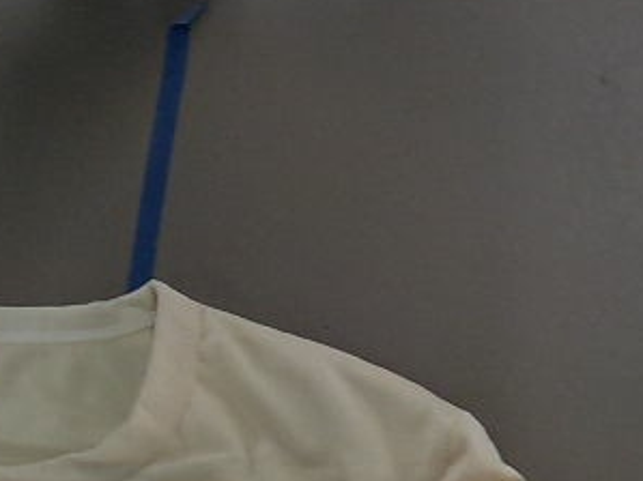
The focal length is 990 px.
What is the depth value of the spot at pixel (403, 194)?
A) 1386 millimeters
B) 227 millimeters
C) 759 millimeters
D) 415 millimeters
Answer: D
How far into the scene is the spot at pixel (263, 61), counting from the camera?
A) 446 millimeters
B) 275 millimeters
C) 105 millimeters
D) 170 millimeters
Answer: A
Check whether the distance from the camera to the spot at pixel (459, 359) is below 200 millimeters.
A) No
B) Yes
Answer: A
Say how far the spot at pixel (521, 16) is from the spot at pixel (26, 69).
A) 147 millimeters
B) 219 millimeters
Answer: B
